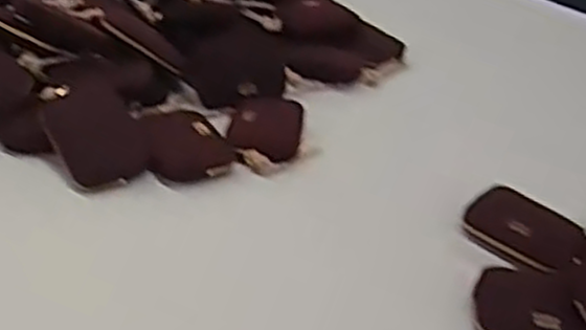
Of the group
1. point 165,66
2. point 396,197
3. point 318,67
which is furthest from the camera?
point 318,67

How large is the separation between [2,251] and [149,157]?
172mm

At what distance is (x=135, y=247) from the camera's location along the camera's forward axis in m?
0.801

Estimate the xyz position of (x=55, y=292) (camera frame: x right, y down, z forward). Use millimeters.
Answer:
(-220, 118, 763)

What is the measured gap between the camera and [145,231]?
2.659 feet

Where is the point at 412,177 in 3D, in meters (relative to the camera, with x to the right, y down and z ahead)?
(0.131, 0.013, 0.904)

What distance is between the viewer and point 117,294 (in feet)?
2.560

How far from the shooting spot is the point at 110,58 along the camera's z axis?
3.030 feet

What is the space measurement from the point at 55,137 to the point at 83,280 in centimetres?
16.3

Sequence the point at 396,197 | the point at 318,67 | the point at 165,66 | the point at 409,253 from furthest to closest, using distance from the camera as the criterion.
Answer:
1. the point at 318,67
2. the point at 165,66
3. the point at 396,197
4. the point at 409,253

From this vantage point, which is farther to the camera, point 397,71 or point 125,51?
point 397,71

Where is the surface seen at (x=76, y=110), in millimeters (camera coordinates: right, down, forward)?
(-230, -58, 864)

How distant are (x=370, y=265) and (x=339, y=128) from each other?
0.251 meters

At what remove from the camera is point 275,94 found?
98.7cm

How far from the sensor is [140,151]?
2.779 ft

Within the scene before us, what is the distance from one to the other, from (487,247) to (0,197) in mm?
477

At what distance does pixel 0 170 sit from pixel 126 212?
13.7 cm

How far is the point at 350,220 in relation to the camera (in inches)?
32.43

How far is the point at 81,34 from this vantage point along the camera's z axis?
935 millimetres

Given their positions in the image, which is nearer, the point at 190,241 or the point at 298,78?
the point at 190,241

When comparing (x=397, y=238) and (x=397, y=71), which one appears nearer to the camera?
(x=397, y=238)

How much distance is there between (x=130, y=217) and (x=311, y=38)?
1.424ft

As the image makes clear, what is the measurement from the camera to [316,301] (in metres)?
0.734
